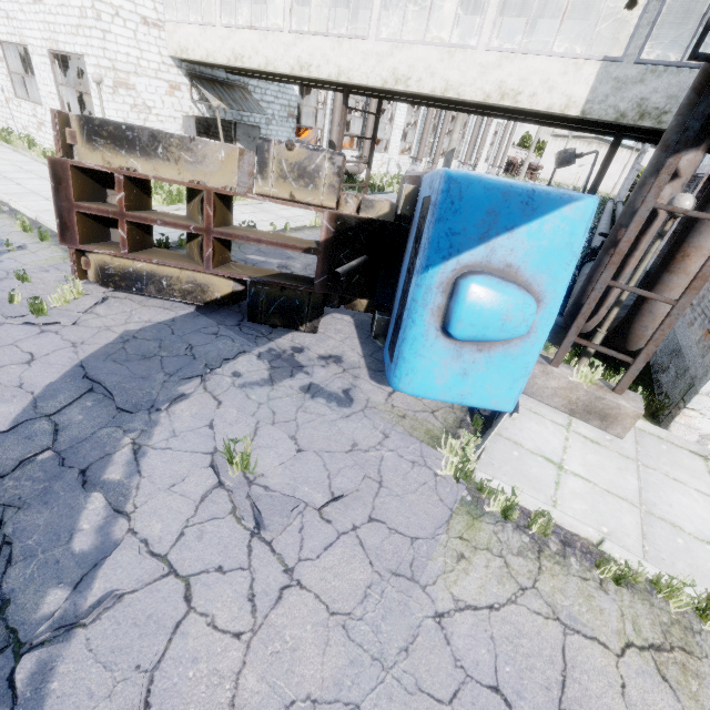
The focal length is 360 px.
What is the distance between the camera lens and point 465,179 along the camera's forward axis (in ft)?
12.4

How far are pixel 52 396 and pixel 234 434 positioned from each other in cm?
235

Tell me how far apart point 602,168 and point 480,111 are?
4.70m

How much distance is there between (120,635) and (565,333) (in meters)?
8.80

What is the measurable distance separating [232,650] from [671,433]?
7.03m

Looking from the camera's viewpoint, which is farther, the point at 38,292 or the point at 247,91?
the point at 247,91

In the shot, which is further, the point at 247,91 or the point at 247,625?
the point at 247,91

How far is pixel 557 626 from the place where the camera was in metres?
3.28

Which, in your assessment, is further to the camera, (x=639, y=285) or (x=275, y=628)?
(x=639, y=285)

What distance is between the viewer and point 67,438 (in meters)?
4.05

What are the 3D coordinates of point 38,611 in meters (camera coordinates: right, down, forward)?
(-2.45, 1.99, 2.74)

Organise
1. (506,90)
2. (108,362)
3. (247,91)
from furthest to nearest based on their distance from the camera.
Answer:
(247,91), (506,90), (108,362)

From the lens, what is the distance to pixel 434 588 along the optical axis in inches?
133

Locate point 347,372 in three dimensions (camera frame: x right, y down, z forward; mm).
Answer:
(-123, 293, 6043)

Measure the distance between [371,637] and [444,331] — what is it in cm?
316

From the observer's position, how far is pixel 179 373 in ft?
17.4

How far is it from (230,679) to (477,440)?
3697 mm

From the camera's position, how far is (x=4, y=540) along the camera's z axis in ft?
10.2

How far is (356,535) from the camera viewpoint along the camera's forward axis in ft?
12.1

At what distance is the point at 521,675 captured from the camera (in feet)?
9.60

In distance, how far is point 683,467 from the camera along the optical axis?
5.45 metres

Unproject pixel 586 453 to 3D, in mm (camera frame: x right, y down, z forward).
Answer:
(3482, 1478, 5344)

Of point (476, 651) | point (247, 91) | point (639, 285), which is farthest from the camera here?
point (247, 91)
